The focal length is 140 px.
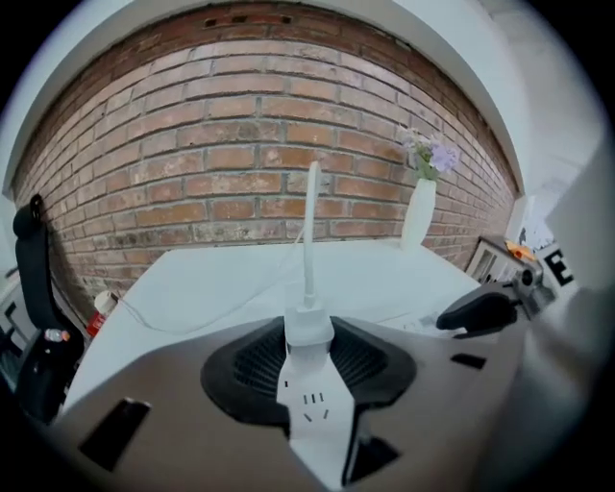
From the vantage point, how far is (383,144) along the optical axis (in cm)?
32.7

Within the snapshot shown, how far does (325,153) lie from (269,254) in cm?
28.1

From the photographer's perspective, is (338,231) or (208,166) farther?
(338,231)

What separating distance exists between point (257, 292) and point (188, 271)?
0.175m

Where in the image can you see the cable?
(310, 227)

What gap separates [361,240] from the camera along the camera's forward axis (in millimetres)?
441

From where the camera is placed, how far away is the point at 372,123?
296 mm

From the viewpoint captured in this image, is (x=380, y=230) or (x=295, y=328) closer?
(x=295, y=328)

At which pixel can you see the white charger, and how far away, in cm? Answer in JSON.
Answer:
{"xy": [310, 327], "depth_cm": 9.7}

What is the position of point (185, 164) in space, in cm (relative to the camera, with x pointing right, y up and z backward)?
(-28.3, 19.1, -25.4)

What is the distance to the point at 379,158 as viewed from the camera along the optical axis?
0.342 m

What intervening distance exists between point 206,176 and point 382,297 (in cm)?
45.2

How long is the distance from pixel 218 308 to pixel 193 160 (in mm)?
326

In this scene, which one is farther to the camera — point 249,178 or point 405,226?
point 405,226

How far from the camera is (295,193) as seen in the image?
34.4 centimetres

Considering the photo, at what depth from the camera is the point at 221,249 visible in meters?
0.351

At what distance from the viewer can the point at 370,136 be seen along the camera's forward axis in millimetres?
313

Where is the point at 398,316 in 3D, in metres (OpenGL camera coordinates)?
(0.145, -0.112, -0.196)

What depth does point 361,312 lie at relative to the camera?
207 mm
